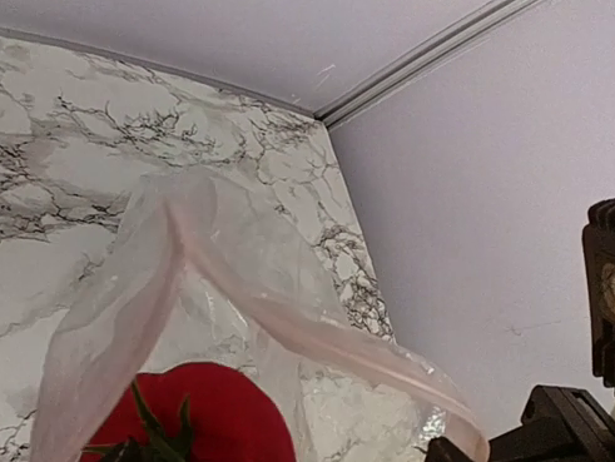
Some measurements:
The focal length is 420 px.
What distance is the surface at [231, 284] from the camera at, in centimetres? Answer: Its depth is about 43.0 centimetres.
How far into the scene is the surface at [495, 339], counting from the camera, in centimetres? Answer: It's about 57.9 centimetres away.
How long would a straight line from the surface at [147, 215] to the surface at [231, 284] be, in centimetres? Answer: It's about 11.2 centimetres.
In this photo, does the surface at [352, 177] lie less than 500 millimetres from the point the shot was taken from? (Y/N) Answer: N
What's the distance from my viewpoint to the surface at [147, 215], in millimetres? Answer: 383 millimetres from the camera.
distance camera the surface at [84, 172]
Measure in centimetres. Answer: The surface at [84, 172] sits about 34.7 centimetres away.
